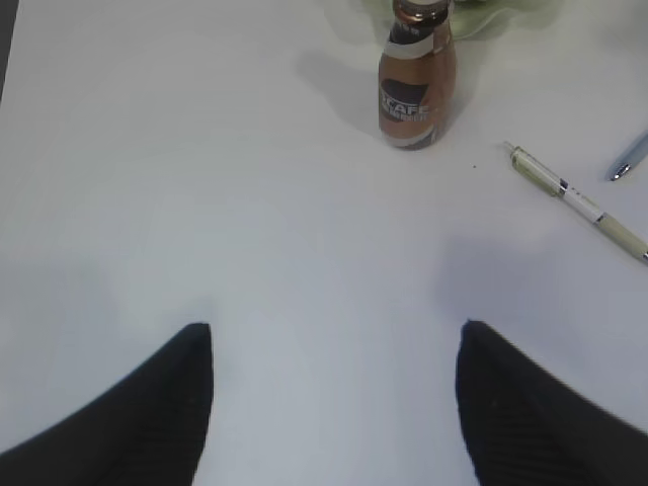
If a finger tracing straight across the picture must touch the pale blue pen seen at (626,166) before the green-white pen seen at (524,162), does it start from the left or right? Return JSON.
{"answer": "right"}

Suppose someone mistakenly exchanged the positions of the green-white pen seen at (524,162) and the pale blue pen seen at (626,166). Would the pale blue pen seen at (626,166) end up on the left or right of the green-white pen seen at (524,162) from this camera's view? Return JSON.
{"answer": "left"}

